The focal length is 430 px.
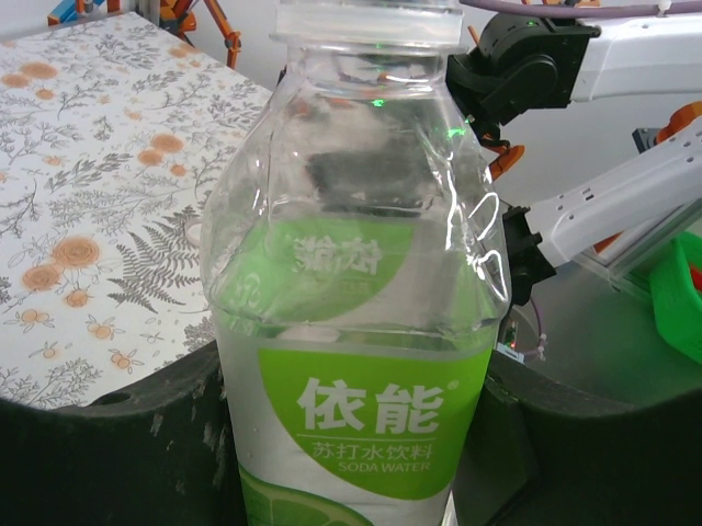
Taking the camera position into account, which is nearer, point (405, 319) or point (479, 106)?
point (405, 319)

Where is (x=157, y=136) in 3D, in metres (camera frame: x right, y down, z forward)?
(-0.259, -0.175, 0.584)

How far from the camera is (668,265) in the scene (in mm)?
723

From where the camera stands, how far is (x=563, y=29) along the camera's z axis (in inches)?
12.05

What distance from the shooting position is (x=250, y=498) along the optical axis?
0.304 ft

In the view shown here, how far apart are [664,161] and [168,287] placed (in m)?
0.50

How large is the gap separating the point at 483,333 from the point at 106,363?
38.6cm

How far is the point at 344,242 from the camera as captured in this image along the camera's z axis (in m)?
0.07

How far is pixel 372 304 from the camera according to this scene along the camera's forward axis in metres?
0.07

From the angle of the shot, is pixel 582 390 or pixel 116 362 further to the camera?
pixel 582 390

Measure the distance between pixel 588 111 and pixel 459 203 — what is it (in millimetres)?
733

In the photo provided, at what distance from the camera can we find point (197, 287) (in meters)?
0.46

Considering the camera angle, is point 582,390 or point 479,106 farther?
point 582,390

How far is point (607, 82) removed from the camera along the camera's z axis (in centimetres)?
32.4

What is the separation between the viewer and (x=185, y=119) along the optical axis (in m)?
0.63

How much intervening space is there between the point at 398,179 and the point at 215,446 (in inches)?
2.55

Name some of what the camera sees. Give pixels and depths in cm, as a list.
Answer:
- green-labelled bottle [357, 330]: 6.9 cm

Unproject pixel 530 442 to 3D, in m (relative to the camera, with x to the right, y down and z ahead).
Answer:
(0.027, 0.027, 0.064)
